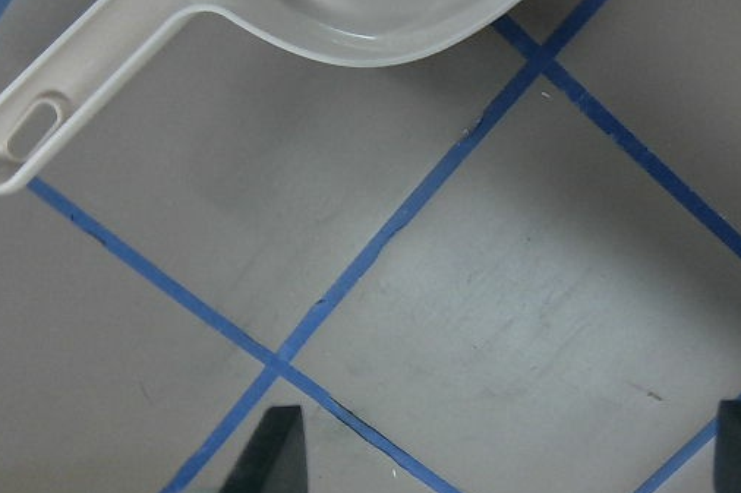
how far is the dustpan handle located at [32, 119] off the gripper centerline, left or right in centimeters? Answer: 22.1 to the left
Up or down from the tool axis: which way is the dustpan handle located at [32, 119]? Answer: up
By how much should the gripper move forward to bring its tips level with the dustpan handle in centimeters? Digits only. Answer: 18.0
